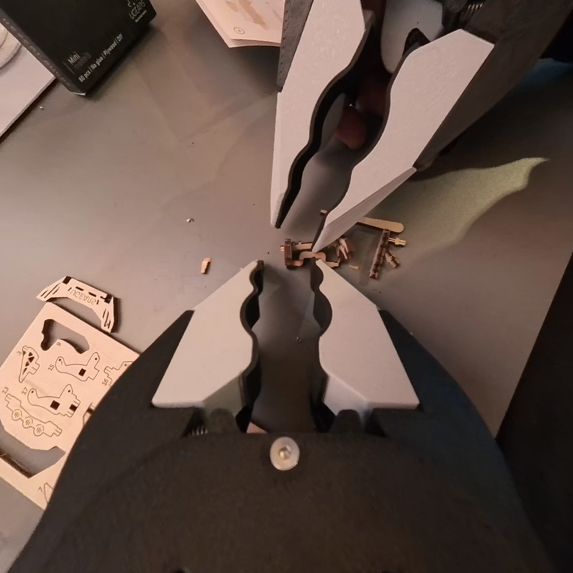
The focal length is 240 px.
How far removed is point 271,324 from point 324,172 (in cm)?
11.1

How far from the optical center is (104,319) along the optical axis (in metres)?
0.15

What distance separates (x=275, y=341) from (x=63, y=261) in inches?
6.07

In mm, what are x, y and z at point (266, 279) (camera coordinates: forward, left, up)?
(154, 13, 5)

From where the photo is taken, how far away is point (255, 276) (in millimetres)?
119

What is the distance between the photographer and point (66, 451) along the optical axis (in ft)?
0.44

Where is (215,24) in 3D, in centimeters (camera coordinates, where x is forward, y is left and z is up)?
(14.7, 4.3, 16.0)

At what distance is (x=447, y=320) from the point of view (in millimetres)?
142

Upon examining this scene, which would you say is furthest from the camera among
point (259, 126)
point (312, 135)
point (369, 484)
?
point (259, 126)

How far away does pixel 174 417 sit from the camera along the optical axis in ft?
0.20

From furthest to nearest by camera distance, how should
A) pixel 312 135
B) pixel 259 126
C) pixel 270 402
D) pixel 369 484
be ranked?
pixel 259 126 > pixel 270 402 > pixel 312 135 > pixel 369 484

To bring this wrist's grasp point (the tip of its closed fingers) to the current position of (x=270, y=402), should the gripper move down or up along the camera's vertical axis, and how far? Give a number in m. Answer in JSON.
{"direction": "down", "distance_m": 0.082}

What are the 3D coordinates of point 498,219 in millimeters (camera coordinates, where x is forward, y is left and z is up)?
(153, -135, 43)

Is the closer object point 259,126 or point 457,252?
point 457,252

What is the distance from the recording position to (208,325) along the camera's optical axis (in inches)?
3.39

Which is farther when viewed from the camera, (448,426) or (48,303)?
(48,303)

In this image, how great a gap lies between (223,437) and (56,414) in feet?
0.51

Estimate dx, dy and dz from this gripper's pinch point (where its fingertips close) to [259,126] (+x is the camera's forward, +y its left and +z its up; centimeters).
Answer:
(2.7, 2.0, 10.4)

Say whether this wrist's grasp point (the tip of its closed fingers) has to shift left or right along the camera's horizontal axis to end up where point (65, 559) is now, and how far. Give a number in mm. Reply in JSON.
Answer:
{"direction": "left", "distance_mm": 34}

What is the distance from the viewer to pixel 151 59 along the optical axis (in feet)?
0.65

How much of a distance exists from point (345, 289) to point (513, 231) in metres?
0.13

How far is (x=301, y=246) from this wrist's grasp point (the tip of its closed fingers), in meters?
0.01

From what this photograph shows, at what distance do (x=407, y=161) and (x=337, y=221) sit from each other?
0.04 meters

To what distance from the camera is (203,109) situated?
18.4 centimetres

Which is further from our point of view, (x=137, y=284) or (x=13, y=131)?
(x=13, y=131)

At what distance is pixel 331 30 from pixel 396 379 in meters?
0.13

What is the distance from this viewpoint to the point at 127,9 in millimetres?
183
